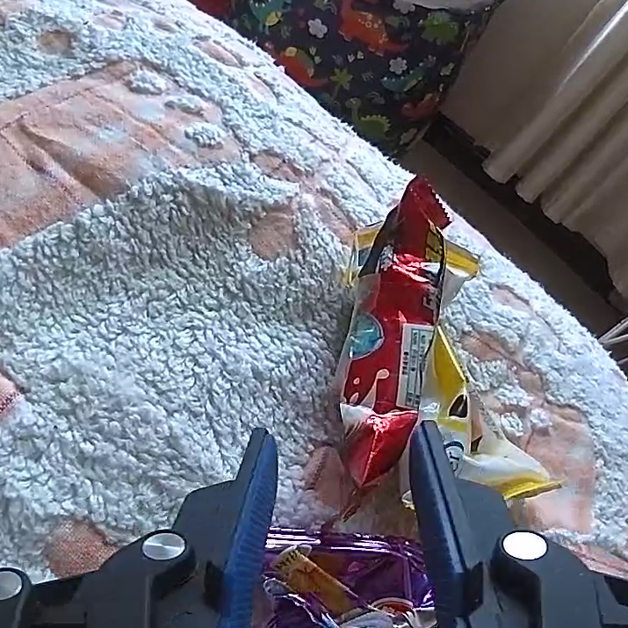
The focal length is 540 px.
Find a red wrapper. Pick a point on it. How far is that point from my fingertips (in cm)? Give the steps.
Where the fingertips would meet: at (335, 459), depth ~ 13.1 cm
Red wrapper: at (403, 271), depth ~ 15.4 cm
Ahead = object depth - fingertip depth = 15.4 - 13.1 = 2.3 cm
Right of the fingertips ~ 1.9 cm
Down from the fingertips ~ -4.8 cm
Total distance = sqrt(ahead**2 + right**2 + down**2) = sqrt(2.3**2 + 1.9**2 + (-4.8)**2) = 5.7 cm
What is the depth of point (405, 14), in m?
0.816
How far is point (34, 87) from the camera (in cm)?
16.0
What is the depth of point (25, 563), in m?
0.093
